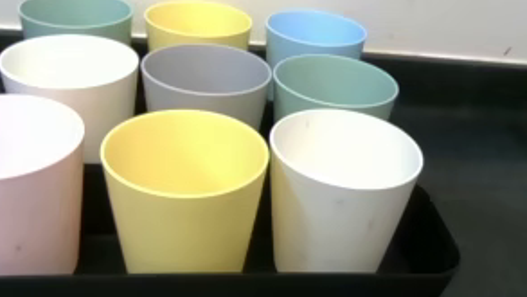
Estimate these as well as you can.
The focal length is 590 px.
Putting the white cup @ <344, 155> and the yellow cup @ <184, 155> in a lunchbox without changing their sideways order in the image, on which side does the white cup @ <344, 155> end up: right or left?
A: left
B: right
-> B
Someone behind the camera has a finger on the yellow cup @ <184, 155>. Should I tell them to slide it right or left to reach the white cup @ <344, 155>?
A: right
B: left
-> A
